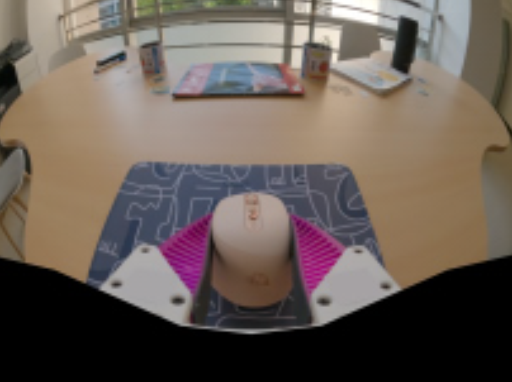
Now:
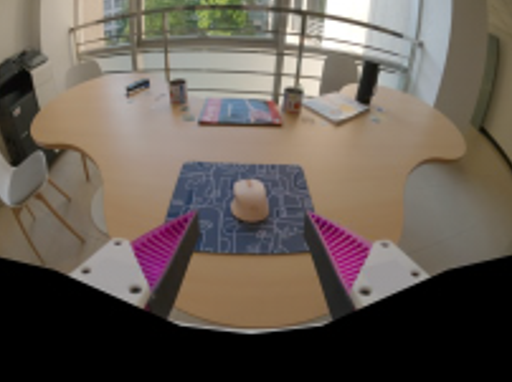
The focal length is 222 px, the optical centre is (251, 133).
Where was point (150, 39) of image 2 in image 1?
[143, 15]
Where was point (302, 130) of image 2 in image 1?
[335, 102]
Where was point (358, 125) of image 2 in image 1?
[405, 98]
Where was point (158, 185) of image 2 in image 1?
[87, 208]
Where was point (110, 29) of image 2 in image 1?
[98, 9]
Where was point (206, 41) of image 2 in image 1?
[205, 13]
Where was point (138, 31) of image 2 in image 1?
[128, 8]
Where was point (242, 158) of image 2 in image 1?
[237, 153]
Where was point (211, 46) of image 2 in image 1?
[210, 18]
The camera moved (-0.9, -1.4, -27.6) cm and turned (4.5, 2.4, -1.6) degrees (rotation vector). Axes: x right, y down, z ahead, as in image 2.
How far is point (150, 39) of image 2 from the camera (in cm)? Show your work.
Same point in image 1: (143, 15)
Lens distortion: too large to triangulate
Depth ≈ 204.4 cm
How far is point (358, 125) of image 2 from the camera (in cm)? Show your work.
Same point in image 1: (405, 98)
Lens distortion: too large to triangulate
Depth ≈ 78.0 cm
